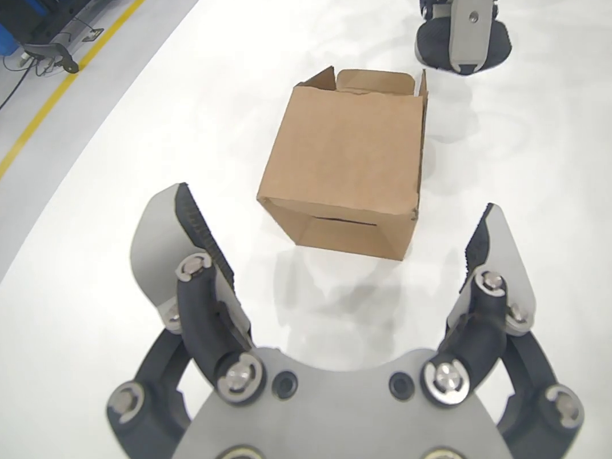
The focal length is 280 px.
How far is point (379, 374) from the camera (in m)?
0.058
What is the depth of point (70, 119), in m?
1.273
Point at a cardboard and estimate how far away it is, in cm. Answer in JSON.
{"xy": [341, 182], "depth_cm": 14.0}
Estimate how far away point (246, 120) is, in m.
0.271
